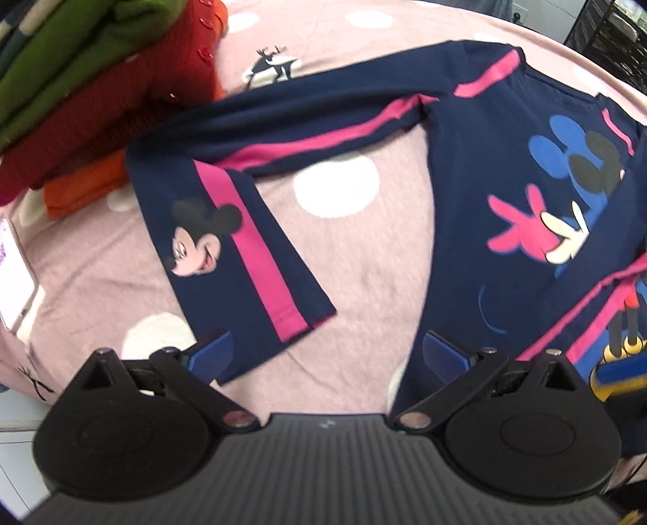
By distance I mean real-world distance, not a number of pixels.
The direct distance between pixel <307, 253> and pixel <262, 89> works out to 166mm.
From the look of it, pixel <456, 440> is 51mm from the camera.
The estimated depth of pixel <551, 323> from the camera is 189mm.
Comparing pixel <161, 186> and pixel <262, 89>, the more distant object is pixel <262, 89>.
